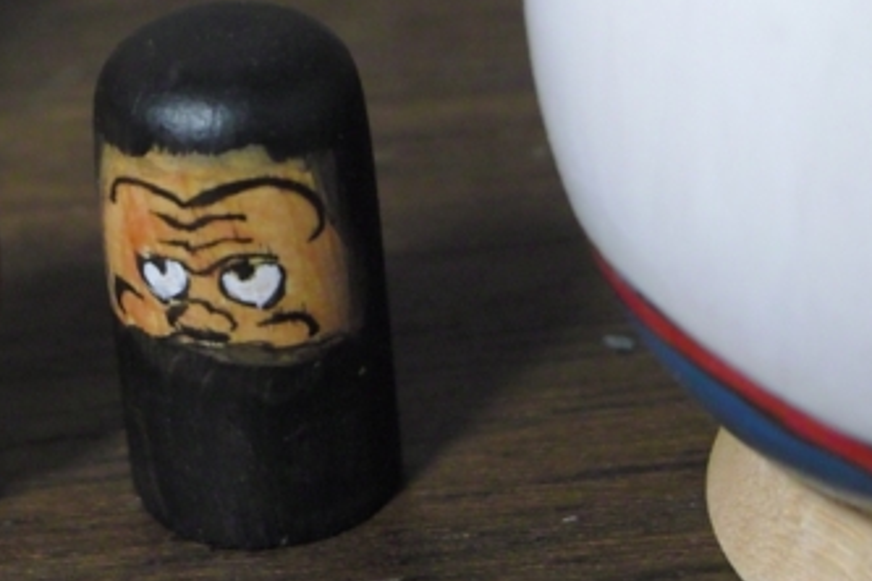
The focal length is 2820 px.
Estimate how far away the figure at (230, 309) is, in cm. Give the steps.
Endpoints: (220, 1), (278, 546)
Real size ≈ 2.8 cm
Size in the image = √((278 − 220)² + (546 − 1)²) = 548 px
Distance from the camera = focal length × real size / size in the image = 2820 × 2.8 / 548 = 14.4 cm
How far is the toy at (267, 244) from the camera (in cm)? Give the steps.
Endpoints: (215, 3), (277, 547)
Real size ≈ 2.8 cm
Size in the image = √((277 − 215)² + (547 − 3)²) = 548 px
Distance from the camera = focal length × real size / size in the image = 2820 × 2.8 / 548 = 14.4 cm
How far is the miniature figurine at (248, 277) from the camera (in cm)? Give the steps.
Endpoints: (222, 1), (275, 546)
Real size ≈ 2.8 cm
Size in the image = √((275 − 222)² + (546 − 1)²) = 548 px
Distance from the camera = focal length × real size / size in the image = 2820 × 2.8 / 548 = 14.4 cm
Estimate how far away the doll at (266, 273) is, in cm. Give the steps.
Endpoints: (214, 1), (276, 545)
Real size ≈ 2.8 cm
Size in the image = √((276 − 214)² + (545 − 1)²) = 548 px
Distance from the camera = focal length × real size / size in the image = 2820 × 2.8 / 548 = 14.4 cm
